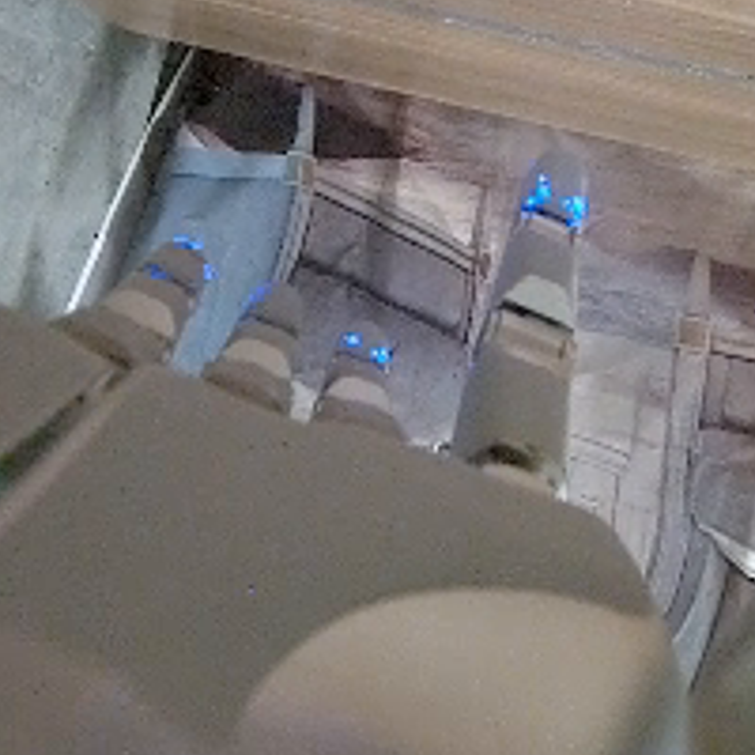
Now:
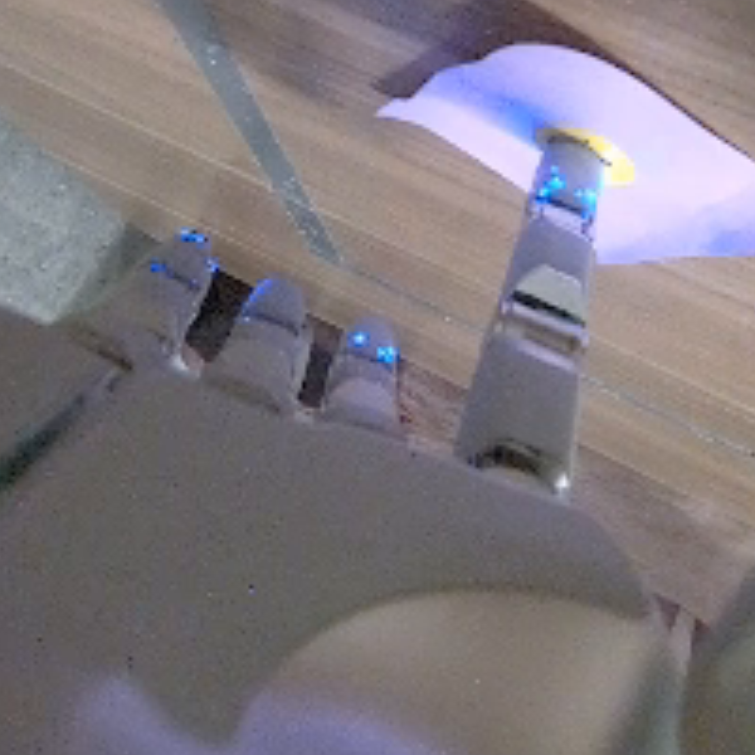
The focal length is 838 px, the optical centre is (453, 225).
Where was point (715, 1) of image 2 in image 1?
out of view
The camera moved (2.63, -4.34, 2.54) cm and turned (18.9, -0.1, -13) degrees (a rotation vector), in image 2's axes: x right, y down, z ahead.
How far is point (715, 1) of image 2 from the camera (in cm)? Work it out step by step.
Same point in image 1: out of view, so can't triangulate
Depth by eye ≈ 9.3 cm
